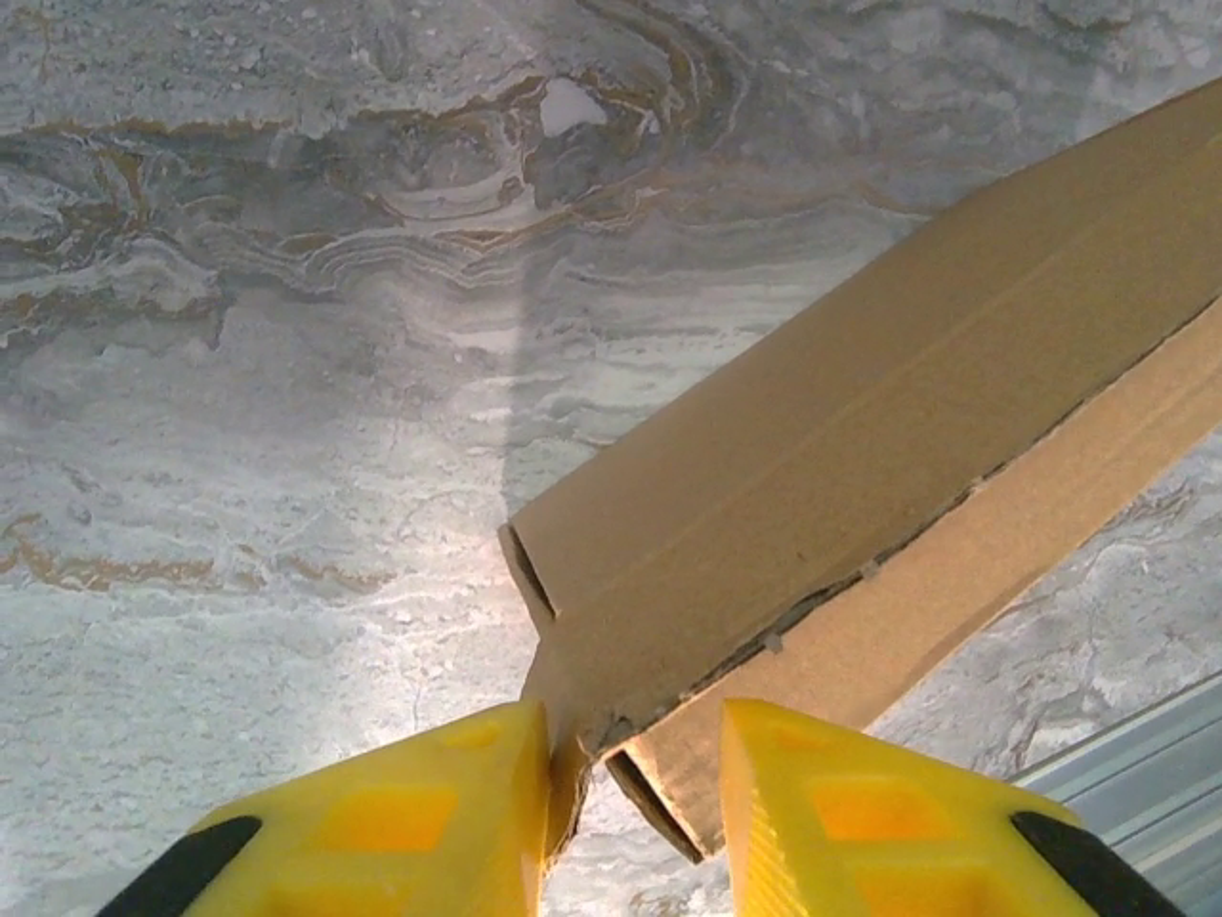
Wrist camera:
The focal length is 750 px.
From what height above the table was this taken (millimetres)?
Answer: around 249 mm
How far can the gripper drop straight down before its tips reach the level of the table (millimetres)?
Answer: around 161 mm
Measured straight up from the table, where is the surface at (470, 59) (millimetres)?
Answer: around 0 mm
